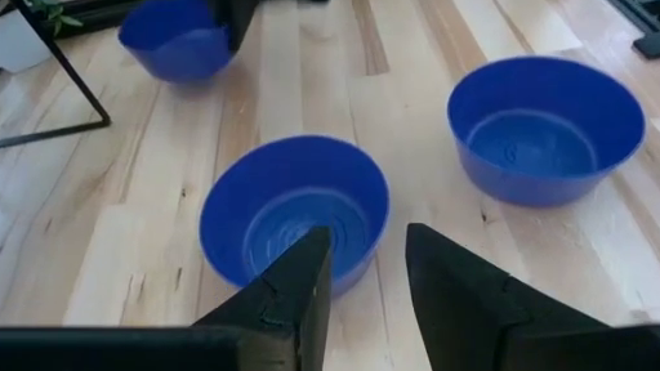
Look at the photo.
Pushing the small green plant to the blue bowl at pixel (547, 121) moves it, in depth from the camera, closer
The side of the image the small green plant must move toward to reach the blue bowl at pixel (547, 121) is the right.
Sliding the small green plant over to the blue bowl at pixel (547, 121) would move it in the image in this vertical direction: down.
